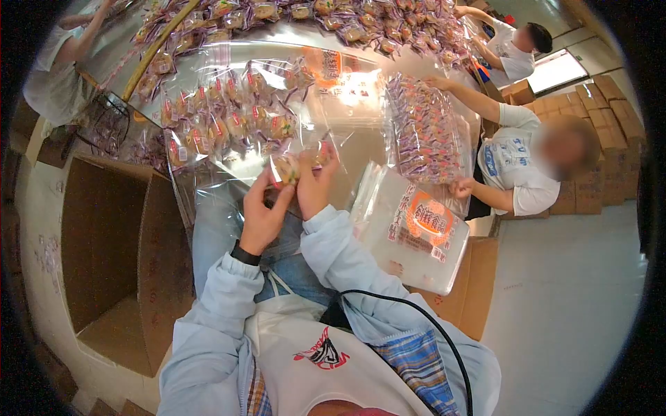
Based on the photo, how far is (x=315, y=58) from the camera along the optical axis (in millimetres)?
466

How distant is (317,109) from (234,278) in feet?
1.327

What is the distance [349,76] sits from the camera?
1.682ft

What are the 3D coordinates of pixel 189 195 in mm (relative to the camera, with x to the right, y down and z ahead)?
(-252, -19, 329)

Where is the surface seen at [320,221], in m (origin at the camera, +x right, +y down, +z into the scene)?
(-0.014, 0.025, 0.347)

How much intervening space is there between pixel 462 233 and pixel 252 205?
2.028 ft

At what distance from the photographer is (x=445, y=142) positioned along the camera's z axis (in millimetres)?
543

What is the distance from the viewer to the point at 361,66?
1.697 feet

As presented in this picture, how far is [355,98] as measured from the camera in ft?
1.674

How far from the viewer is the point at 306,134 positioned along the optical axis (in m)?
0.466

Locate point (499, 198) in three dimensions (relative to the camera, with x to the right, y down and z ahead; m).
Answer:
(0.613, -0.026, 0.584)

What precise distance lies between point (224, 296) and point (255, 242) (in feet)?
0.348

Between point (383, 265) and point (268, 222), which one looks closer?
point (268, 222)

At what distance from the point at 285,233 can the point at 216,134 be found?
0.955 feet

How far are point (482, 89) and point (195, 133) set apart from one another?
1.383 metres

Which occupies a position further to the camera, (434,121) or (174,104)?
(434,121)

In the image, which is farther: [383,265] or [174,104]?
[383,265]

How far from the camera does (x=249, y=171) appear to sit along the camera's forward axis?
1.387 ft

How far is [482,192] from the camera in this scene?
586mm

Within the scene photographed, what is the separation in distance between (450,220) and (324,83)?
1.697ft

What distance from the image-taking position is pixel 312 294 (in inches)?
18.74
